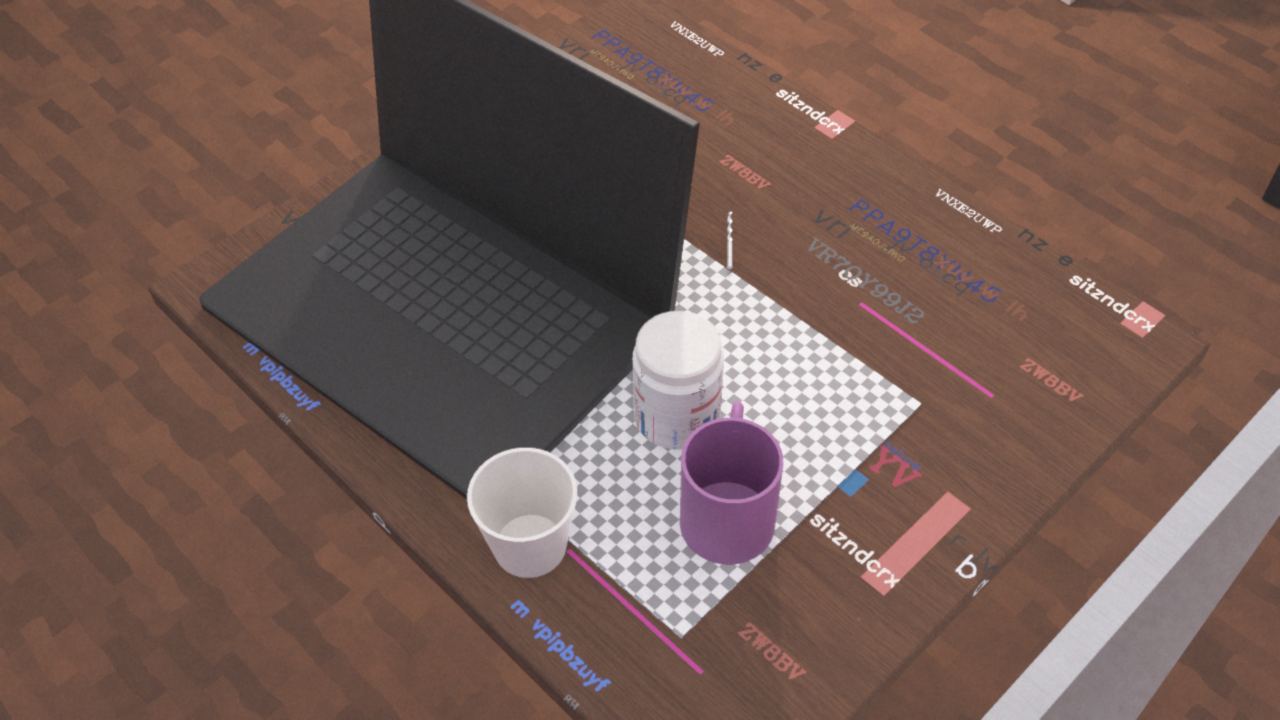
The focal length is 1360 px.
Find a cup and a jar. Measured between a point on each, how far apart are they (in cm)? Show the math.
Cup: at (524, 509), depth ≈ 108.3 cm
Jar: at (676, 377), depth ≈ 104.9 cm
Gap across the image ≈ 16.0 cm
Depth gap = 108.3 - 104.9 = 3.4 cm
Straight-line distance = √(gap across the image² + depth gap²) = √(16.0² + 3.4²) = 16.4 cm
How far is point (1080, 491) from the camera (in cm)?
198.4
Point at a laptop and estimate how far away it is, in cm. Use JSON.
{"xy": [477, 244], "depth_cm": 125.5}
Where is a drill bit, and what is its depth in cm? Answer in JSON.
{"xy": [729, 242], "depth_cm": 126.4}
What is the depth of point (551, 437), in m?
1.124
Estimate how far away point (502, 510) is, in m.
1.070
